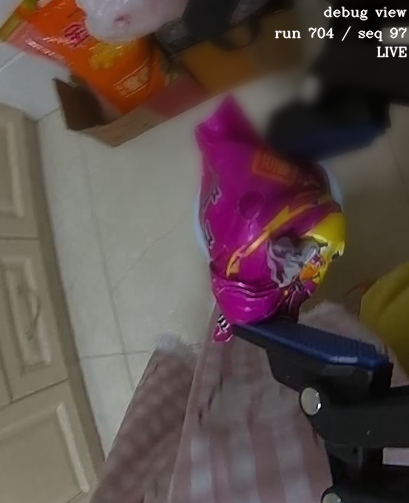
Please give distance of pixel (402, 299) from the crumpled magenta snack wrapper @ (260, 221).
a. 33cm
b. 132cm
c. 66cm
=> a
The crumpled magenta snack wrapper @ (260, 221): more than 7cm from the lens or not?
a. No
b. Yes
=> b
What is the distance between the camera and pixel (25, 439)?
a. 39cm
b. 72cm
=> b
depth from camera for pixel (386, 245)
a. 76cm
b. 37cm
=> a
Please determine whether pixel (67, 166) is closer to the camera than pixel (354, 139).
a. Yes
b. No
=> b
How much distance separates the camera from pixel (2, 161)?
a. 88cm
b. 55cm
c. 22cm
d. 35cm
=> a
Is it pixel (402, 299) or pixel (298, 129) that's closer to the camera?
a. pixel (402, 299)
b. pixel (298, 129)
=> b
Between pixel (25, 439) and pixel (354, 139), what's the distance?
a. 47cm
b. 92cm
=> b
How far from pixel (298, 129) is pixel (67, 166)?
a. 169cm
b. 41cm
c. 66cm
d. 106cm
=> d
